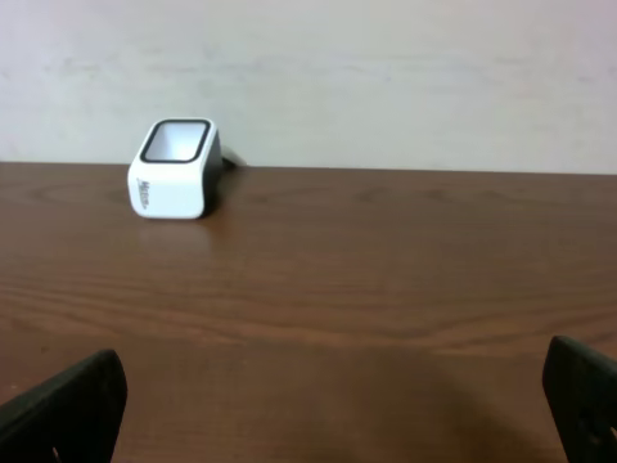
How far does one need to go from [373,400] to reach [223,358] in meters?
0.115

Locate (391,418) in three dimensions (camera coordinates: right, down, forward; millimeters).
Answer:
(54, 121, 266)

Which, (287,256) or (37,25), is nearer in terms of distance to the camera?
(287,256)

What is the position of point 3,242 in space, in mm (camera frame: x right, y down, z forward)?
(-331, 12, 464)

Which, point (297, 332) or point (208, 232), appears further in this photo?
point (208, 232)

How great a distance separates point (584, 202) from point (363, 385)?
0.393 m

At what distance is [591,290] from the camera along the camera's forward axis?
0.362 meters

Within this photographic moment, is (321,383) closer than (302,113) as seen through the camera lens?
Yes

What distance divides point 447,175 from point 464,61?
0.149 meters

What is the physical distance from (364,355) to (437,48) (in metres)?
0.387

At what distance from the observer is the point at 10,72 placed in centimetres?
59.1

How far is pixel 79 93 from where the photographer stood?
59.3 centimetres

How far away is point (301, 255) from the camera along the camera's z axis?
42.3cm

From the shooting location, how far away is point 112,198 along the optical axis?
0.544 m

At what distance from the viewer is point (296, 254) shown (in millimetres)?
426

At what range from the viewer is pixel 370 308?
35.4 centimetres

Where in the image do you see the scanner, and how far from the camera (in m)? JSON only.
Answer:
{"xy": [172, 172], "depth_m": 0.464}

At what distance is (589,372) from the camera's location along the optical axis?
0.079 metres
